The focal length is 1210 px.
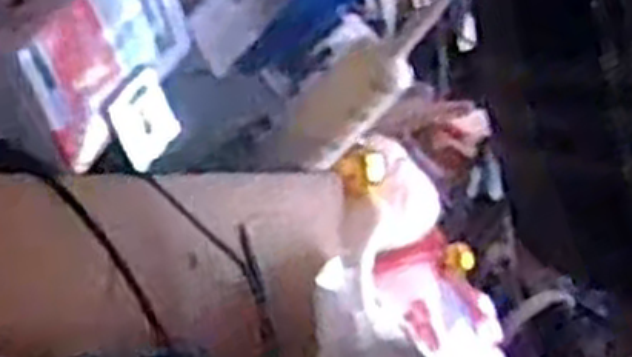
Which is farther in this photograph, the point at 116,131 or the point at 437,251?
the point at 437,251

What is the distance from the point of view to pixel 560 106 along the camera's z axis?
0.444 metres

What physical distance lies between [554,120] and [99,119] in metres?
0.260

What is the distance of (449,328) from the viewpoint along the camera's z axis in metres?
0.941

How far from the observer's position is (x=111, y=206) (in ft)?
2.085

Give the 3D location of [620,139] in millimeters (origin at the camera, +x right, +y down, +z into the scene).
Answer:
(106, -14, 427)

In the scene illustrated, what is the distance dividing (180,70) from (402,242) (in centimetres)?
30.4

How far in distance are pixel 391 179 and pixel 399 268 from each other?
6.6cm

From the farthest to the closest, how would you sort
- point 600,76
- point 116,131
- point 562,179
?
1. point 116,131
2. point 562,179
3. point 600,76

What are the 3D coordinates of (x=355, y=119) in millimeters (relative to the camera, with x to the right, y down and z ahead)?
(23, -35, 707)

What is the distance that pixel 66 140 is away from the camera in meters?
0.602

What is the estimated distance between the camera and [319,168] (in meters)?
0.721

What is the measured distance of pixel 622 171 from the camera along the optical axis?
43.4cm

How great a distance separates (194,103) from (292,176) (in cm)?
7.3

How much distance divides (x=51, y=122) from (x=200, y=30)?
0.397ft

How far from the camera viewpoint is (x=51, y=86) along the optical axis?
586 mm

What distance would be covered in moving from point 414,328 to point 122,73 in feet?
1.168

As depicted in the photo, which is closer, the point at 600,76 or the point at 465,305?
the point at 600,76

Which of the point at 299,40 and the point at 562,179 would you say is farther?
the point at 299,40

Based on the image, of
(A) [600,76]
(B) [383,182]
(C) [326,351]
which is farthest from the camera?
(B) [383,182]

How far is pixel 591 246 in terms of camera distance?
46.9 centimetres

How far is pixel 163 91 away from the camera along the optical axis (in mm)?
655

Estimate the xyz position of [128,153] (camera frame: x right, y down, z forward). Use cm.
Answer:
(-9.9, -1.3, 63.9)
